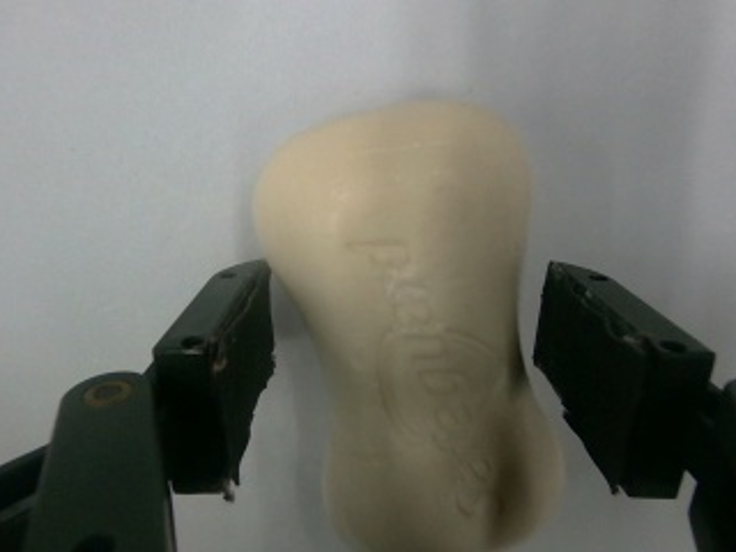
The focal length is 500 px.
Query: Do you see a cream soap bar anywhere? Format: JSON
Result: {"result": true}
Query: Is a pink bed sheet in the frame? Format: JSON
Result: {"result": false}
